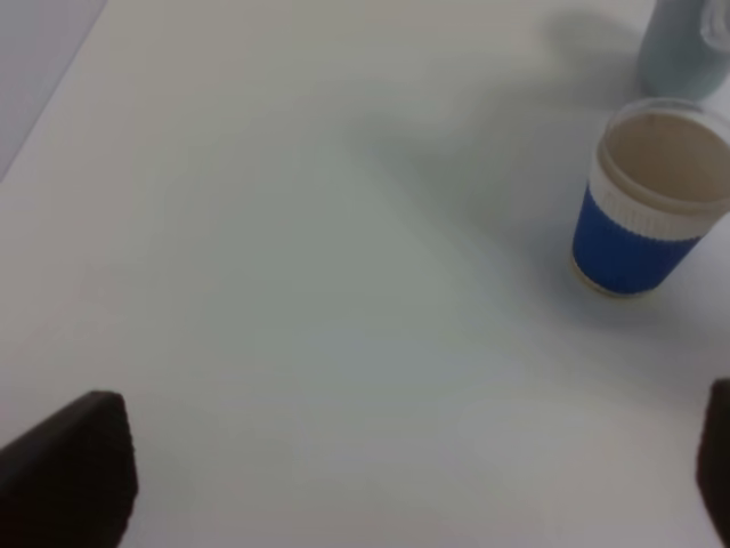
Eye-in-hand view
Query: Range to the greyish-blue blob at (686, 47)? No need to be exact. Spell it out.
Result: Forty centimetres.
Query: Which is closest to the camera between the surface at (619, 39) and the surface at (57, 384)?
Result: The surface at (57, 384).
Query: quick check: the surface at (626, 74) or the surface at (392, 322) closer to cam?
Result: The surface at (392, 322).
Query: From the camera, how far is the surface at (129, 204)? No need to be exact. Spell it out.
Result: Thirty-nine centimetres.
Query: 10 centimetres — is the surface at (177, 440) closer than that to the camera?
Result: No.
